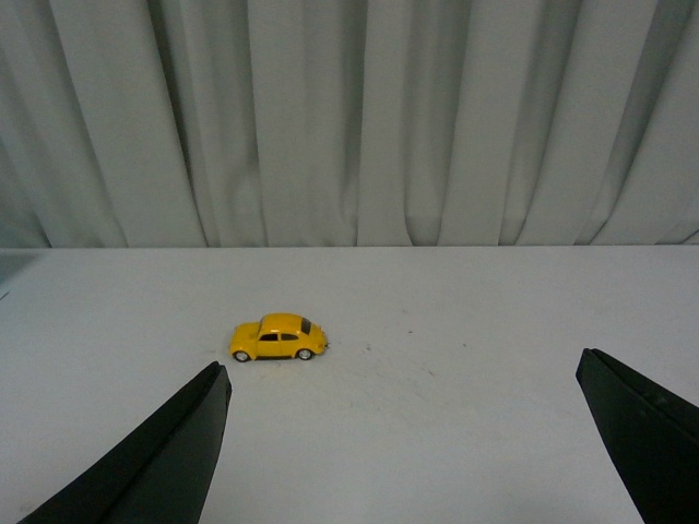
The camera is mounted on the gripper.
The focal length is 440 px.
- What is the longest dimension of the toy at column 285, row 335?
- Roughly 98 mm.
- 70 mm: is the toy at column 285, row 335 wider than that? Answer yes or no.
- No.
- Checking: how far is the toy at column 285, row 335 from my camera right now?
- Roughly 446 mm.
